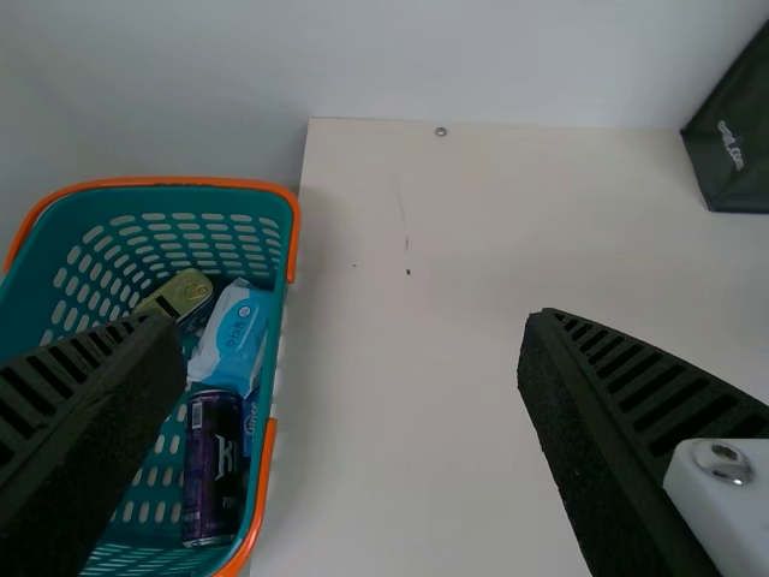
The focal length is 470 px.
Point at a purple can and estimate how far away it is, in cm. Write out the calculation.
Position in the image: (213, 463)
Opposite edges: (210, 545), (220, 389)
Size in the image = √((220 - 210)² + (545 - 389)²) = 156 px
True size ≈ 15.5 cm
Distance from the camera = focal length · true size / size in the image = 470 · 15.5 / 156 = 46.7 cm
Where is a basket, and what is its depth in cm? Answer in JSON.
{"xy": [292, 241], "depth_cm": 44.0}
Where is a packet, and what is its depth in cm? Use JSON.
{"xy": [233, 337], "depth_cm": 55.7}
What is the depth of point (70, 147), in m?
0.640
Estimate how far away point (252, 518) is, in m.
0.334
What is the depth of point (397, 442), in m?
0.424
